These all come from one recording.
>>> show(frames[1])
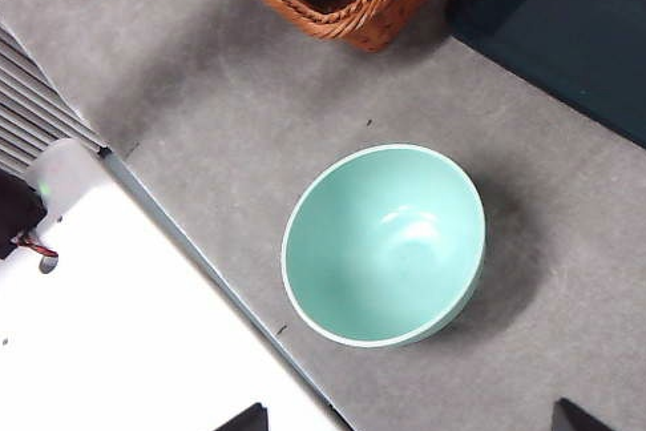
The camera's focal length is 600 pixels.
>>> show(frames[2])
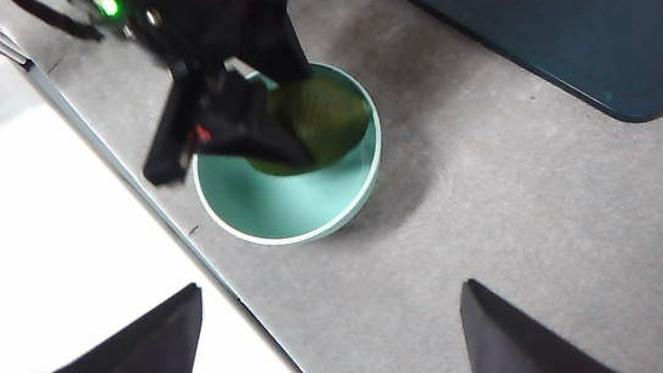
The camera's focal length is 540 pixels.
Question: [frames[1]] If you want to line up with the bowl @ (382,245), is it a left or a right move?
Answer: left

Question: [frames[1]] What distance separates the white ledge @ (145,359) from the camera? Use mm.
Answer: 423 mm

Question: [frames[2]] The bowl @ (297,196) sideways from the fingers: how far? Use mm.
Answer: left 23 mm

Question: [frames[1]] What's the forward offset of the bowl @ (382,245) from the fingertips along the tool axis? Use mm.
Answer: 260 mm

